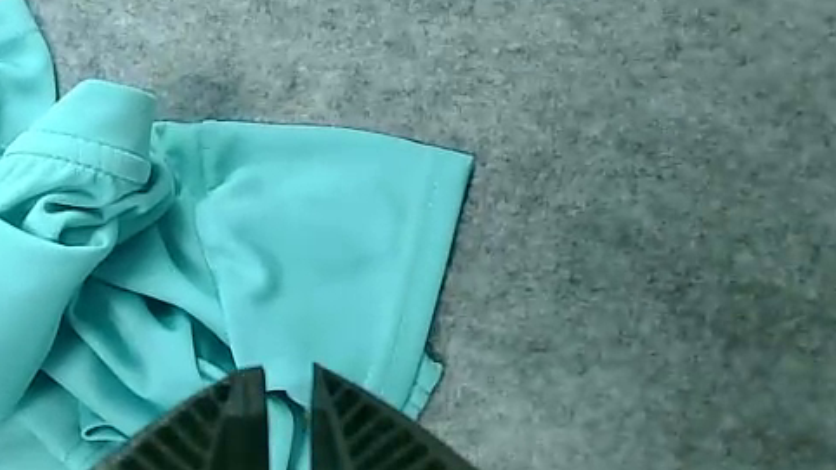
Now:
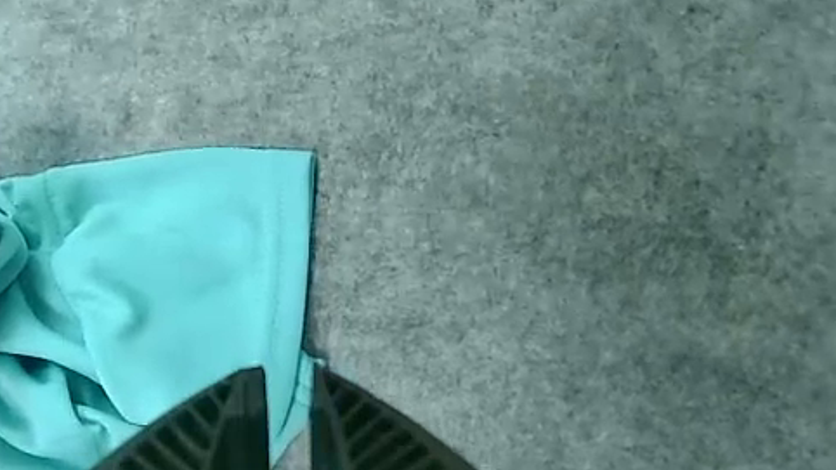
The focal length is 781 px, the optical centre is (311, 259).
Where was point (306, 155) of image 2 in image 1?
[465, 158]
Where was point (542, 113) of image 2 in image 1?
[709, 165]
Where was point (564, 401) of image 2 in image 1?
[675, 456]
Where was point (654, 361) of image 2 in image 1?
[775, 436]
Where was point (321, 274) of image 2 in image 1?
[454, 280]
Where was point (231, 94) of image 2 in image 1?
[399, 83]
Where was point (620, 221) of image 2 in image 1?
[768, 288]
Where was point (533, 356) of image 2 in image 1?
[652, 405]
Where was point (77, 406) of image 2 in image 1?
[198, 360]
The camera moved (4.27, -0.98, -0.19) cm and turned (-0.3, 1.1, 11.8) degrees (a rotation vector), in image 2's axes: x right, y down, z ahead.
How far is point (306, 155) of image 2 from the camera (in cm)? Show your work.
Same point in image 1: (465, 158)
Lens distortion: small
Corrected for the turn = (465, 158) rotated by (0.3, -1.1, -11.8) degrees = (425, 126)
Parallax in x = 425 − 306 = 119 px
Pixels from centre = 425 − 311 = 114 px
Depth = (focal length × move right − pixels from centre × move ahead) / parallax = (781 × 4.27 − 114 × (-0.19)) / 119 = (3334.87 − (-21.66)) / 119 = 3356.53 / 119 = 28.2 cm
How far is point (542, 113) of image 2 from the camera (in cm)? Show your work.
Same point in image 1: (709, 165)
Lens distortion: small
Corrected for the turn = (709, 165) rotated by (0.3, -1.1, -11.8) degrees = (663, 85)
Parallax in x = 663 − 542 = 121 px
Pixels from centre = 663 − 311 = 352 px
Depth = (focal length × move right − pixels from centre × move ahead) / parallax = (781 × 4.27 − 352 × (-0.19)) / 121 = (3334.87 − (-66.88)) / 121 = 3401.75 / 121 = 28.1 cm
